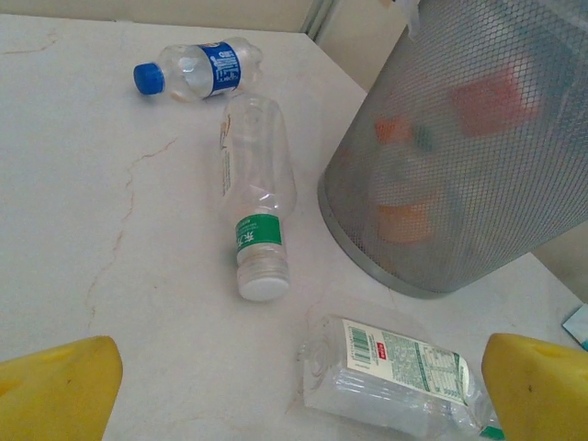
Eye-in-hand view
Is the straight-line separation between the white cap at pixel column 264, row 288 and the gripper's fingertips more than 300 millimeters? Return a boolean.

False

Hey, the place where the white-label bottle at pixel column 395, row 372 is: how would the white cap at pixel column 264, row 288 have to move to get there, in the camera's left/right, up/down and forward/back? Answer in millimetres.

Right: 90 millimeters, down: 49 millimeters, back: 34 millimeters

